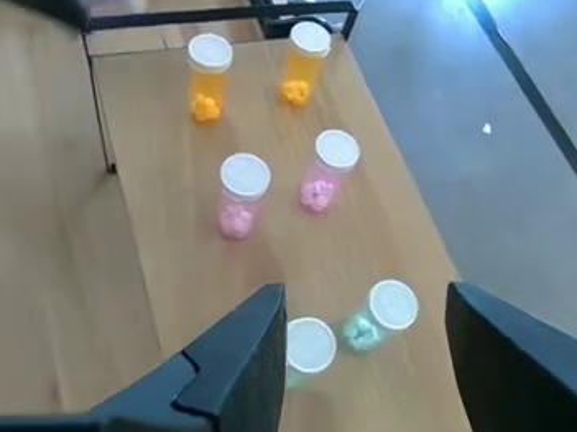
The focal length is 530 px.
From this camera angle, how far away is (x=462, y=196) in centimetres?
166.9

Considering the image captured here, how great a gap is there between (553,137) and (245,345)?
206.8cm

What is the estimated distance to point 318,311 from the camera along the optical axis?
327mm

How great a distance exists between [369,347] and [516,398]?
24.2 cm

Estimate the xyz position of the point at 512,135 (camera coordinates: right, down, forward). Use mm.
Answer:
(796, -286, 1840)

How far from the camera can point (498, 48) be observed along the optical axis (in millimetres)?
2053

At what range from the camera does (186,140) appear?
366 mm

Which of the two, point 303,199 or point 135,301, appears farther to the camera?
point 135,301

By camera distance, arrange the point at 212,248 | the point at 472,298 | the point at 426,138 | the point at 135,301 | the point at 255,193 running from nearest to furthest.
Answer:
the point at 472,298
the point at 255,193
the point at 212,248
the point at 135,301
the point at 426,138

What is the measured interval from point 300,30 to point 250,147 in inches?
3.34

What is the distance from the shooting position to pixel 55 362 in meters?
0.424

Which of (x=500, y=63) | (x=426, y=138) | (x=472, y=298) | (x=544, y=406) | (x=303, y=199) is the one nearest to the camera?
(x=544, y=406)

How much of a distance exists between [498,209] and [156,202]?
5.035 feet

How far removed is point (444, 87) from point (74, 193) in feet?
5.402

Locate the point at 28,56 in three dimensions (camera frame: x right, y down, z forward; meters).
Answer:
(-0.260, -0.161, 0.552)

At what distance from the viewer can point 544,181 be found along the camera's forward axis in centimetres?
177.0

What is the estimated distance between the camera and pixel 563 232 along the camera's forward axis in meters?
1.682

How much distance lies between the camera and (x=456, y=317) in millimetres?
98

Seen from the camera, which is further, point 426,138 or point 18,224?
point 426,138

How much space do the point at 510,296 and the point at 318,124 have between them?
133.4cm

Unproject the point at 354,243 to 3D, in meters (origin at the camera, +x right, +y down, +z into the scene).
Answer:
(0.044, 0.018, 0.353)

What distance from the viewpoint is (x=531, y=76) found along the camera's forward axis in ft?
6.606

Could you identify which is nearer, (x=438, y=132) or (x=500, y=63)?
(x=438, y=132)
